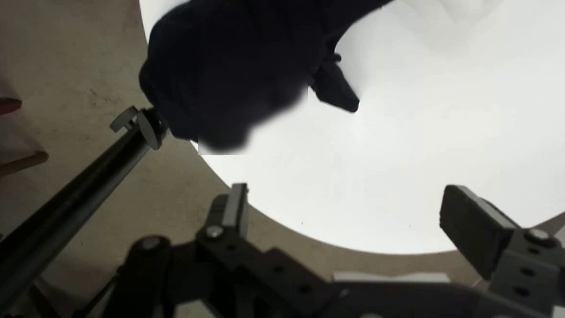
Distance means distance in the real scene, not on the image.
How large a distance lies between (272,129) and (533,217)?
53.9 centimetres

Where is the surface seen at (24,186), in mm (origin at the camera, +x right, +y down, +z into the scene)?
(-1152, 123, 1557)

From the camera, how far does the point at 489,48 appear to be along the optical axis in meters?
0.556

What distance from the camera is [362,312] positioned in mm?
74

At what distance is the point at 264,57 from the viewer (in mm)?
309

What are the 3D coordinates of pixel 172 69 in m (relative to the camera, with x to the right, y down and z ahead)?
(-0.097, -0.079, 0.310)

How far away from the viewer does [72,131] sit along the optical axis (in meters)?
1.438

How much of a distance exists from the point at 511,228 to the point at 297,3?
239 mm

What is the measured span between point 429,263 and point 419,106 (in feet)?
4.134

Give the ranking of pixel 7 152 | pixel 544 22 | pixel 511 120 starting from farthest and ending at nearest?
pixel 7 152, pixel 511 120, pixel 544 22

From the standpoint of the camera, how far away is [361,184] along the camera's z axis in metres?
0.677

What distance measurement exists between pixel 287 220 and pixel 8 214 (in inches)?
62.18

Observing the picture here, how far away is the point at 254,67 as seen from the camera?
31.3cm

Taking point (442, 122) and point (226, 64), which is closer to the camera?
point (226, 64)

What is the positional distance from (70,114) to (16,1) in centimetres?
42.5

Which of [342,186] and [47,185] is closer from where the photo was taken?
[342,186]

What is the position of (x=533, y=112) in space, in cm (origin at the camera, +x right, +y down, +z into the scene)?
(42.1, -7.9, 60.4)

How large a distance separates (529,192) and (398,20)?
1.377ft

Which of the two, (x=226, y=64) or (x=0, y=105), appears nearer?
(x=226, y=64)

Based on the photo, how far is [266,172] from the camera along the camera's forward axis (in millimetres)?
663

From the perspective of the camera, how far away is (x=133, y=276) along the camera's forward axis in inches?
3.62

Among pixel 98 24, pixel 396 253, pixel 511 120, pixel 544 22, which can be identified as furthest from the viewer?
pixel 98 24

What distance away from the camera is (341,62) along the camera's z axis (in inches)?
22.40
